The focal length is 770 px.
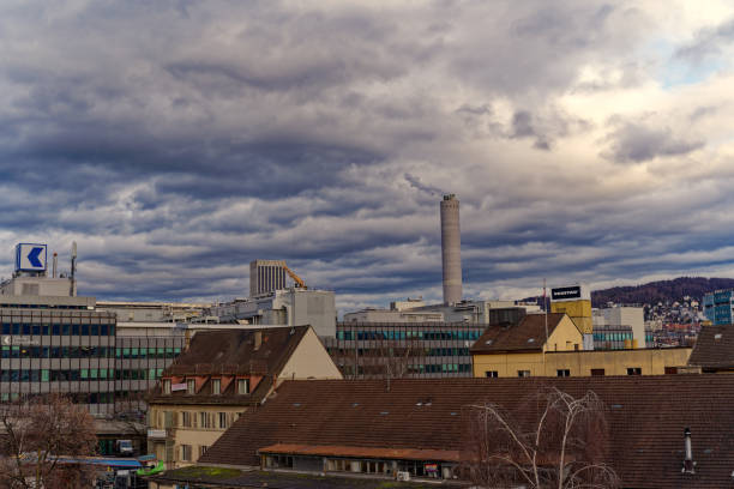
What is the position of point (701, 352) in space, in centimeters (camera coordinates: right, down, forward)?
(3396, 1103, 7825)

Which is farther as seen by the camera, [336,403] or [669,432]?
[336,403]

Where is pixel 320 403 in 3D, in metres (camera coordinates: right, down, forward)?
(-4.24, 14.59, 70.69)

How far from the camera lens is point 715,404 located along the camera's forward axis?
167 feet

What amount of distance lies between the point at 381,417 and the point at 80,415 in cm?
3416

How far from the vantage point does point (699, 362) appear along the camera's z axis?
253 feet

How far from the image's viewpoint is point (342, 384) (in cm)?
7281

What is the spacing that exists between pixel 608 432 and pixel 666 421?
20.0 ft

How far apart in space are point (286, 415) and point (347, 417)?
7.71 meters

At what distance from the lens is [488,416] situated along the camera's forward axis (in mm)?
41000

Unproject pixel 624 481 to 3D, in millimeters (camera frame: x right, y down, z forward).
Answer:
(15907, 14646, 47594)

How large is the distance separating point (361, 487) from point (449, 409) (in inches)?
396

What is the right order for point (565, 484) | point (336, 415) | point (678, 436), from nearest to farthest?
point (565, 484), point (678, 436), point (336, 415)

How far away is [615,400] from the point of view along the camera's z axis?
2174 inches

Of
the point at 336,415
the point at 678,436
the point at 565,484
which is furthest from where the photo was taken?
the point at 336,415

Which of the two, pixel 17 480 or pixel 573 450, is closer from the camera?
pixel 573 450

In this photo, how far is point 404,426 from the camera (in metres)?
62.1

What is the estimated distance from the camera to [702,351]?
78.2m

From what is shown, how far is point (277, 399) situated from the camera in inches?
2982

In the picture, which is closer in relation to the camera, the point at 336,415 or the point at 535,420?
the point at 535,420

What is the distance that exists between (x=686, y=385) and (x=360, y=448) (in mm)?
24632

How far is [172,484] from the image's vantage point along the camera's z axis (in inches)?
2628

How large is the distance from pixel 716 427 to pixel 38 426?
60644 millimetres
